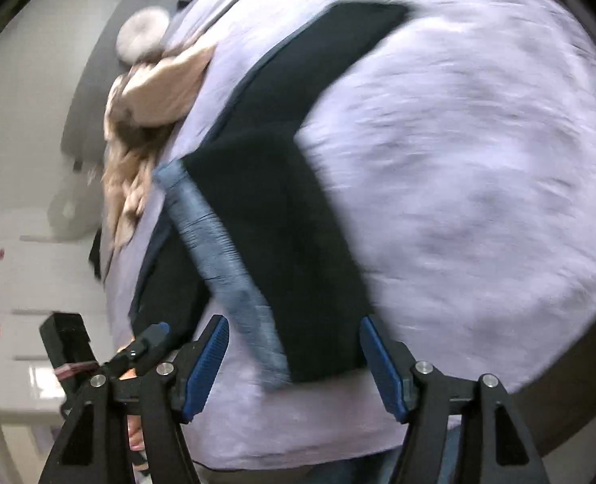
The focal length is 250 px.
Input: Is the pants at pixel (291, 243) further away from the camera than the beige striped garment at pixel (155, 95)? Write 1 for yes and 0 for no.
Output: 0
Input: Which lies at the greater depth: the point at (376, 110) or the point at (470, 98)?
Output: the point at (376, 110)
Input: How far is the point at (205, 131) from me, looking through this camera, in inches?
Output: 13.2 inches
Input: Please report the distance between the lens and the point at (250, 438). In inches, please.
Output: 9.2 inches
